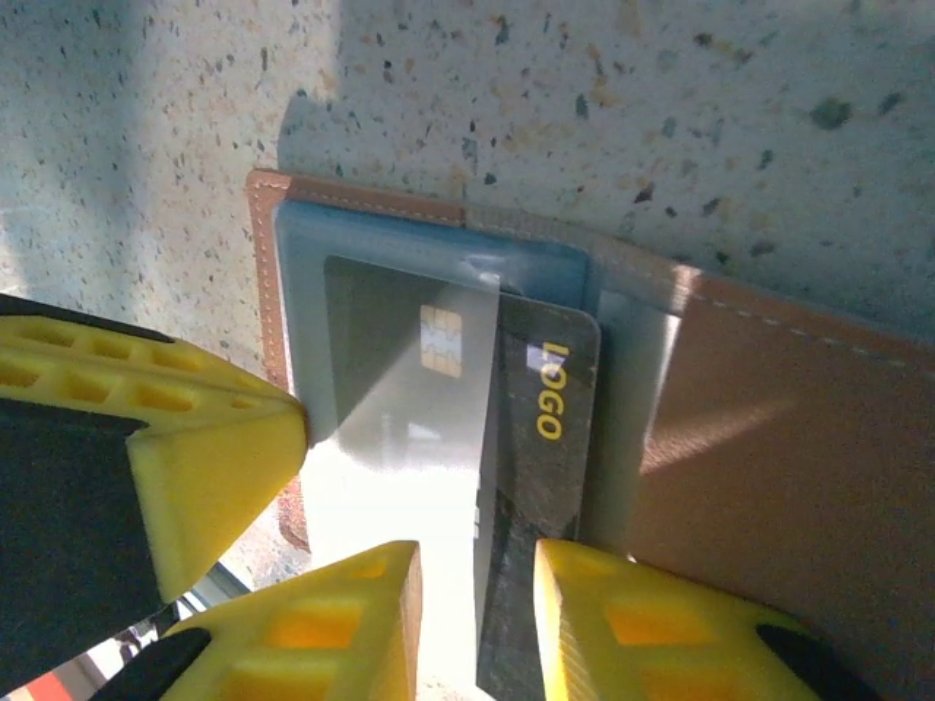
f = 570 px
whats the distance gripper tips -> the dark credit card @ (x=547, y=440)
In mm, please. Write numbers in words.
Twenty-six millimetres.
